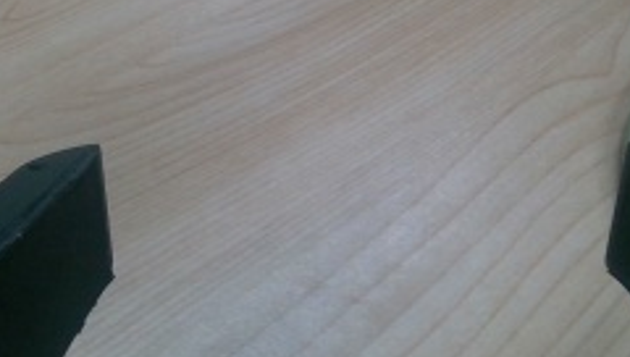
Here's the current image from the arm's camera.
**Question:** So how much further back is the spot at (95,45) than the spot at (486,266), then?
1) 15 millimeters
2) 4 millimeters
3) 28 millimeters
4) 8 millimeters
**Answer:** 3

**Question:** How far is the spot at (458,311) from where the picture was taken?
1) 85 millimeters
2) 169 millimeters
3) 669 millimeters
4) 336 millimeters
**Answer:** 2

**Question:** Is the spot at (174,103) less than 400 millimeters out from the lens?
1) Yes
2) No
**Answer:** 1

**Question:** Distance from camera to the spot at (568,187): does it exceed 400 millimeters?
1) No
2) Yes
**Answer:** 1

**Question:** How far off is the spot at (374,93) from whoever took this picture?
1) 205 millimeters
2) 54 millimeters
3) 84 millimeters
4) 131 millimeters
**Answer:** 1

